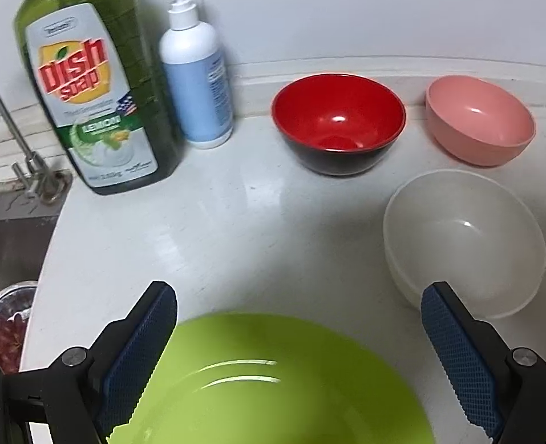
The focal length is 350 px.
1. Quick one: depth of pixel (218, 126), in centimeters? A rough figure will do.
about 35 centimeters
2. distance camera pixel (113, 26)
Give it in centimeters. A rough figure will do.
about 21 centimeters
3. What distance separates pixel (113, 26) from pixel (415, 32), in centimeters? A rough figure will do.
about 32 centimeters
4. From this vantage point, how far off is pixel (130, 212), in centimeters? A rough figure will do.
about 33 centimeters
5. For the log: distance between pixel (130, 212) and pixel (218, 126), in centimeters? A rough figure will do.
about 12 centimeters
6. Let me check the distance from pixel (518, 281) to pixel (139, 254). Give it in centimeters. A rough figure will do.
about 31 centimeters
